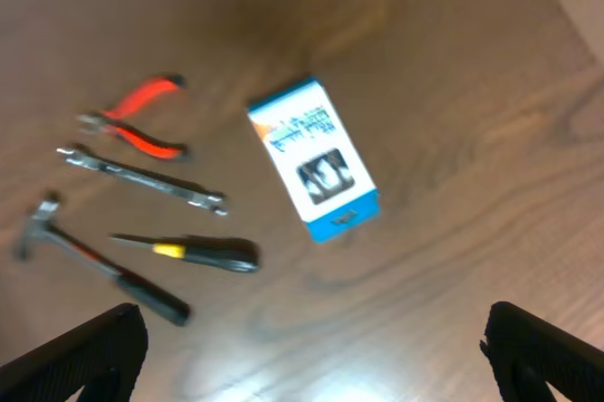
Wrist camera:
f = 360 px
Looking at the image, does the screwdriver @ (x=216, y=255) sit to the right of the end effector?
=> no
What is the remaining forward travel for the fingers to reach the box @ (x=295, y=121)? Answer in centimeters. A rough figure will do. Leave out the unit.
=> 28
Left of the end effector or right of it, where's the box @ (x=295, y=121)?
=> left
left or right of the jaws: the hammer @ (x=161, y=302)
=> left
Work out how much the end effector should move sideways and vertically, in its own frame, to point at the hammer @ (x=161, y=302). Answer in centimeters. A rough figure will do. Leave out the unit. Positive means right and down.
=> -14, 16
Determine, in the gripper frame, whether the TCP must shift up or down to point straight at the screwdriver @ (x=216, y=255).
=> down
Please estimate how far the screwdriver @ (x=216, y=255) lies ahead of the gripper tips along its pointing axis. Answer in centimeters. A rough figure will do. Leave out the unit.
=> 22
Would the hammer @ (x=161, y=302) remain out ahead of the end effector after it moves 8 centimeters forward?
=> yes
